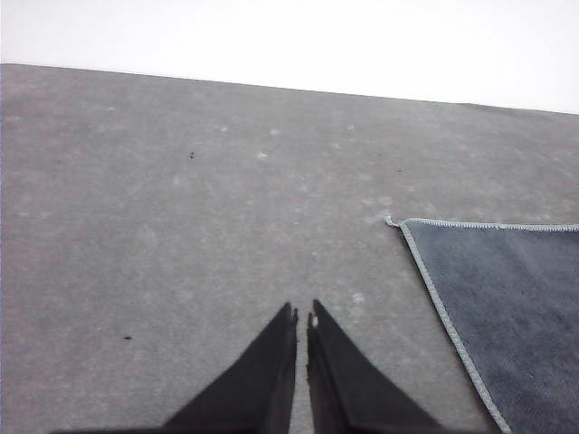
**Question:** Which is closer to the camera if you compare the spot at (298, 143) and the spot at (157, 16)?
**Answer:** The spot at (298, 143).

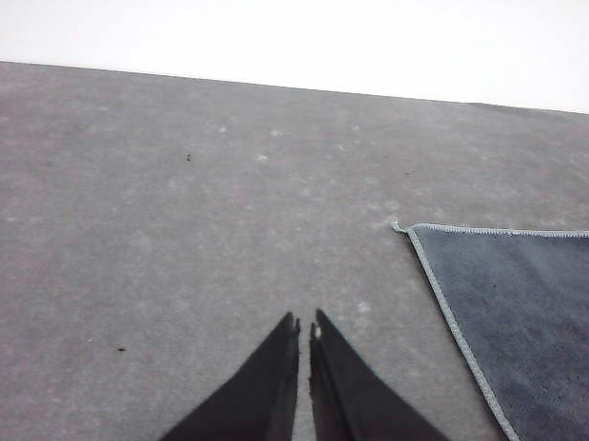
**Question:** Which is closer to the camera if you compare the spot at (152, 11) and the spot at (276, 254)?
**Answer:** The spot at (276, 254).

